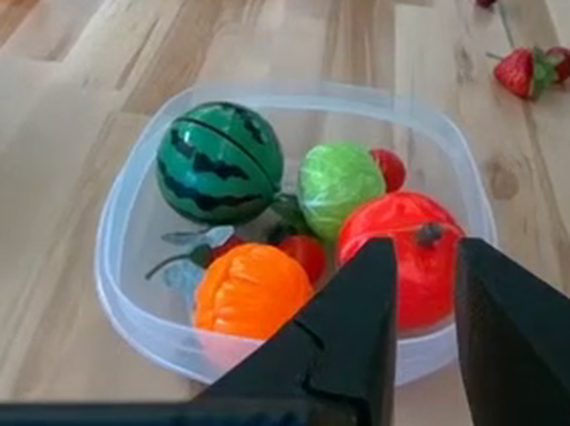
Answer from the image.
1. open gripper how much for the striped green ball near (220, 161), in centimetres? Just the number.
5.9
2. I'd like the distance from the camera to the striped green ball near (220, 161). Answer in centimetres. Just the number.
30.5
